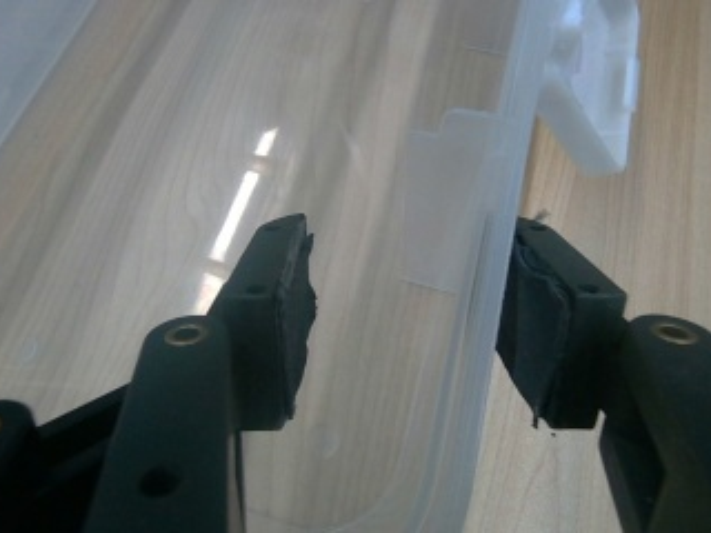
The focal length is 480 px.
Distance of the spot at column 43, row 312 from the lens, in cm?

19.1

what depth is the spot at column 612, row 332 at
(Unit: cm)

7.0

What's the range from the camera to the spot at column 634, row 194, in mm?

194

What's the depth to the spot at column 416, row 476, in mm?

160

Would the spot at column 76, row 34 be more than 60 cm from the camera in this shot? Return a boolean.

false

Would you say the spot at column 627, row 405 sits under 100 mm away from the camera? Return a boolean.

true

